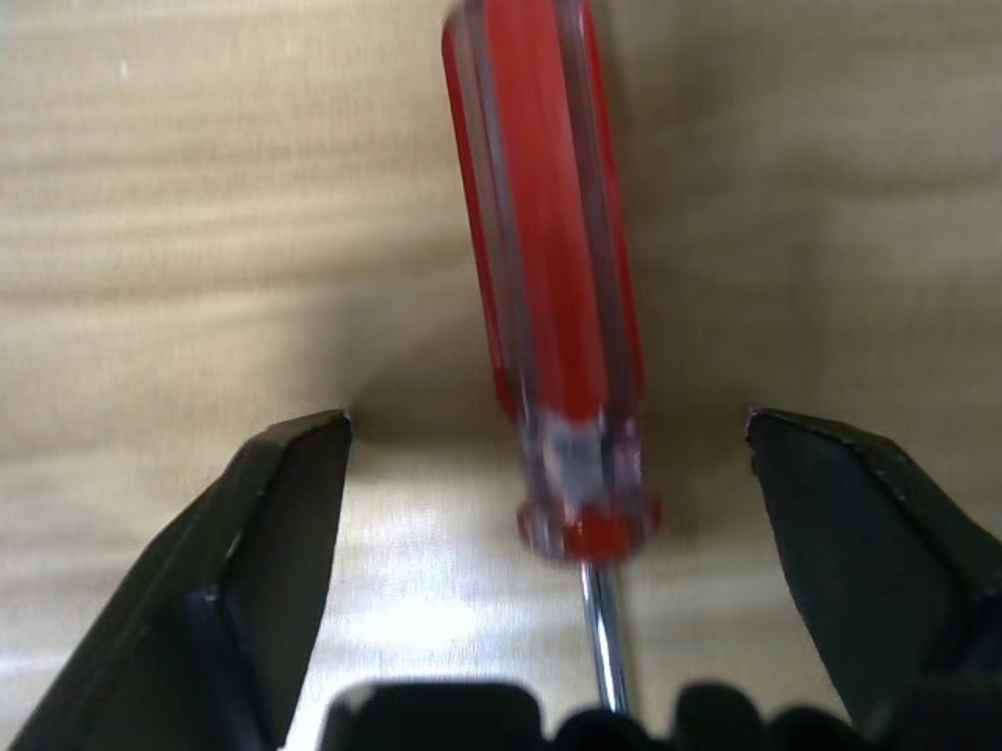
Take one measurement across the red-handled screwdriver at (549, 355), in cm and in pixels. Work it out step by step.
Actual size ≈ 2.1 cm
Opposite edges: (492, 365), (639, 341)
Size in pixels = √((639 - 492)² + (365 - 341)²) = 149 px
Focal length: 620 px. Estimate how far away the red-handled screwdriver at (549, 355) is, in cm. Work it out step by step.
Distance = focal length × actual size / size in pixels = 620 × 2.1 / 149 = 8.7 cm
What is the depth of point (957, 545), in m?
0.063
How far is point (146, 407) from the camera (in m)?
0.108
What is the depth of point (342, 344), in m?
0.103
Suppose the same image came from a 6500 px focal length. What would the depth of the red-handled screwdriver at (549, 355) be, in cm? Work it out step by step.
Distance = focal length × actual size / size in pixels = 6500 × 2.1 / 149 = 91.6 cm
